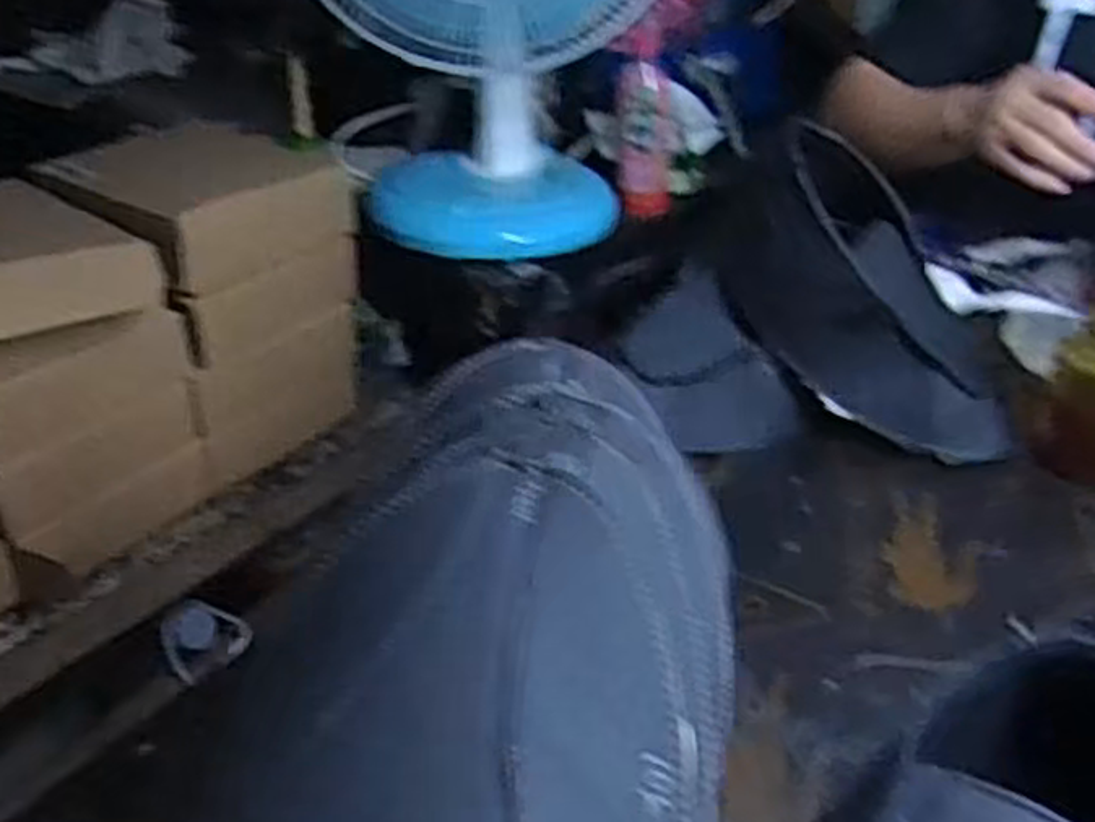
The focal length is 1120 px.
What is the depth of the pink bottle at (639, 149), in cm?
129.4
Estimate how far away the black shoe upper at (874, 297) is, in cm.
76.8
